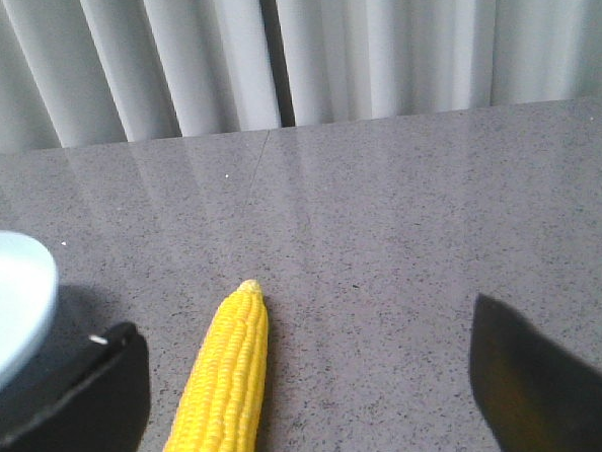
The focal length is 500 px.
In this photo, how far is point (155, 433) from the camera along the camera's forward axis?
13.19 inches

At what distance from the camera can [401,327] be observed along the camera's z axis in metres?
0.380

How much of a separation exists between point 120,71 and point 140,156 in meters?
0.122

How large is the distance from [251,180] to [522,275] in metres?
0.326

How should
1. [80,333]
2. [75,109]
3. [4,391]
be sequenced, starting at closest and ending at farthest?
[4,391]
[80,333]
[75,109]

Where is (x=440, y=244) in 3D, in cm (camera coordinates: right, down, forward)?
(12.7, 1.7, 45.6)

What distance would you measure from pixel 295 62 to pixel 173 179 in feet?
0.770

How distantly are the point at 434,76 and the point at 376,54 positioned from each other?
0.301 feet

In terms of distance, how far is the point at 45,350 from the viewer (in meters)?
0.412

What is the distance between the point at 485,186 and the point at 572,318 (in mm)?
193

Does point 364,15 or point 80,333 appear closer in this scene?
point 80,333

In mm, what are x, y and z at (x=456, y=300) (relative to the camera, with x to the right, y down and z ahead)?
(123, 59, 396)

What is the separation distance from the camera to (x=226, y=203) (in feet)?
1.874

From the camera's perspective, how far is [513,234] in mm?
454

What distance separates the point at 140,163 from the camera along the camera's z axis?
69.2cm

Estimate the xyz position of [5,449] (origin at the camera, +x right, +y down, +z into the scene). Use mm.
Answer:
(-40, 30, 68)

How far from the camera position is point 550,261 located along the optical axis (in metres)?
0.417

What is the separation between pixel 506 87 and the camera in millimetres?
708

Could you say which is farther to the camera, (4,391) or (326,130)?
(326,130)

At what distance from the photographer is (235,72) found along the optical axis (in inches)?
27.68

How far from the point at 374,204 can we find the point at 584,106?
0.343 meters

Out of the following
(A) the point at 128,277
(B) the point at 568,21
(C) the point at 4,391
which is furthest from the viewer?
(B) the point at 568,21

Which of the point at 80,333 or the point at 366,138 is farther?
the point at 366,138
